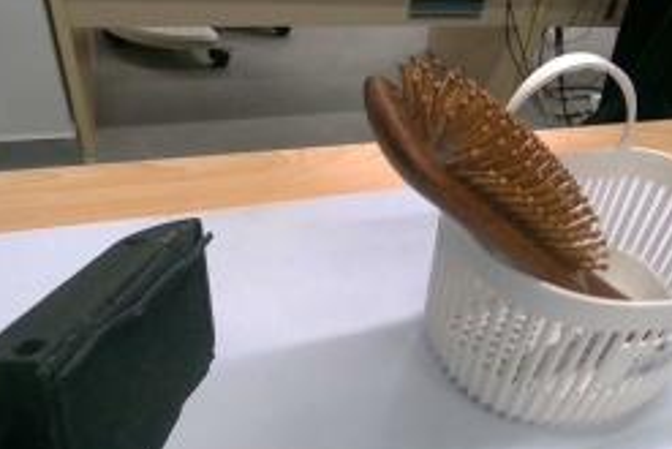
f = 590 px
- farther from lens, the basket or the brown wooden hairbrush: the basket
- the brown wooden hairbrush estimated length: 13 centimetres
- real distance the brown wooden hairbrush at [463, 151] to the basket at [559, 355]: 11 centimetres
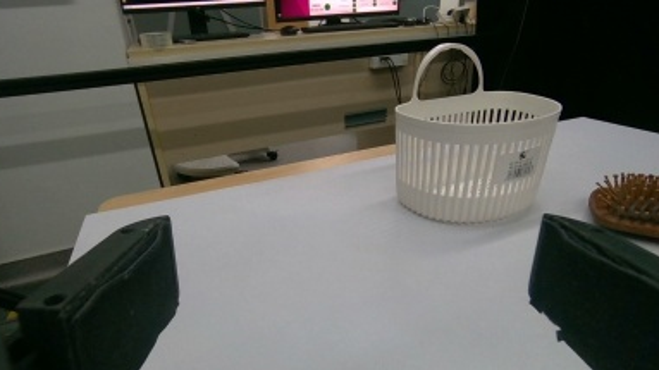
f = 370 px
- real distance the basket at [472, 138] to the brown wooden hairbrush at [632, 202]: 17 centimetres
